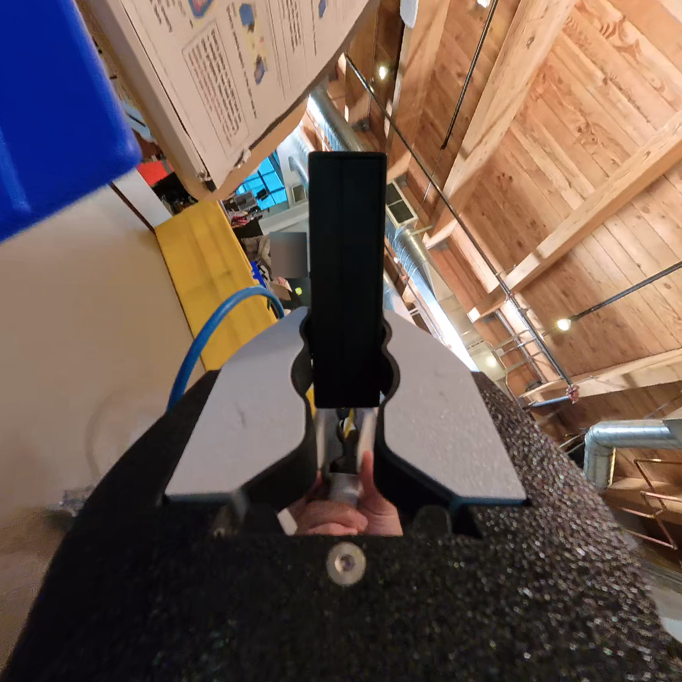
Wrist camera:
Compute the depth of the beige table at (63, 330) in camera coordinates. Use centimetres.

Approximately 19.3 centimetres

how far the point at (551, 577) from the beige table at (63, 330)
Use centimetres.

Approximately 24.5 centimetres

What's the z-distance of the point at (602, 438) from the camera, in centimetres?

Approximately 260.2 centimetres

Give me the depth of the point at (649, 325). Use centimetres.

Approximately 263.3 centimetres

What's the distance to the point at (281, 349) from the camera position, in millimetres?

Approximately 101 millimetres

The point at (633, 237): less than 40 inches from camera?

Nope

